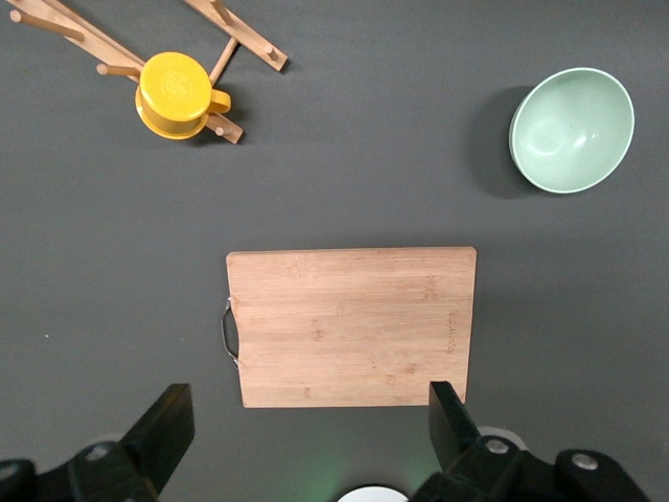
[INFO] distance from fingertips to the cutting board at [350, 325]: 40.3 centimetres
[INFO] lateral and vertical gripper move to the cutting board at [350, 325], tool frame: right: 2.8 centimetres, down: 7.0 centimetres
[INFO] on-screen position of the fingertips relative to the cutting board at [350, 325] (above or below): below
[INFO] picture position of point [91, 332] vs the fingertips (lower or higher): higher
